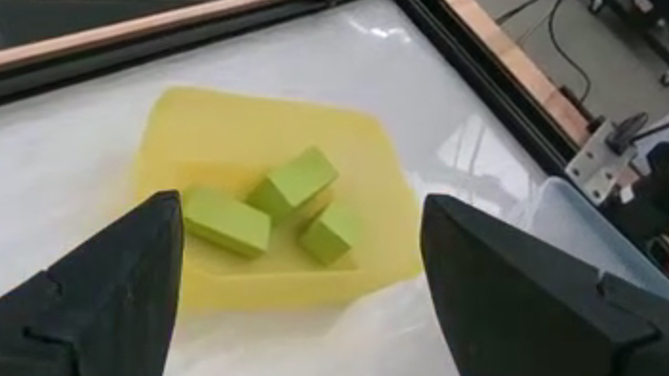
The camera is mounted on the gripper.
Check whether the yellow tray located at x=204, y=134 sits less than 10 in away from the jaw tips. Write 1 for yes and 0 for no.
0
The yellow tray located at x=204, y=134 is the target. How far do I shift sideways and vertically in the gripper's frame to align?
left 1.6 in, down 4.2 in
